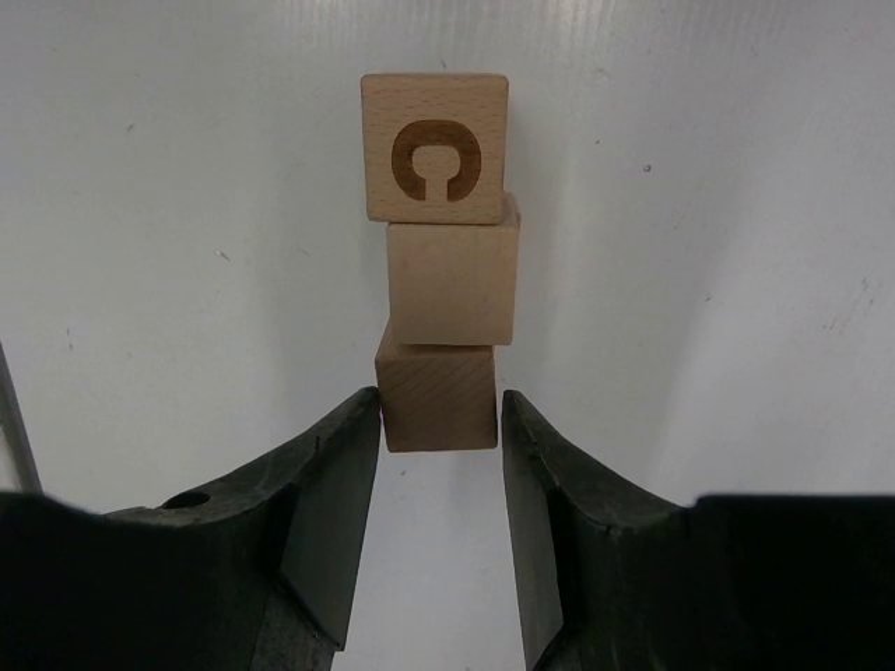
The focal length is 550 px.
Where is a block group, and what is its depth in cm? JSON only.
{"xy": [434, 126], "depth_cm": 11.2}
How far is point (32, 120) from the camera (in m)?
0.21
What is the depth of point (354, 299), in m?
0.24
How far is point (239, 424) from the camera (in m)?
0.27
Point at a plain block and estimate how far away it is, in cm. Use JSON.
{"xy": [452, 273], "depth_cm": 12.6}
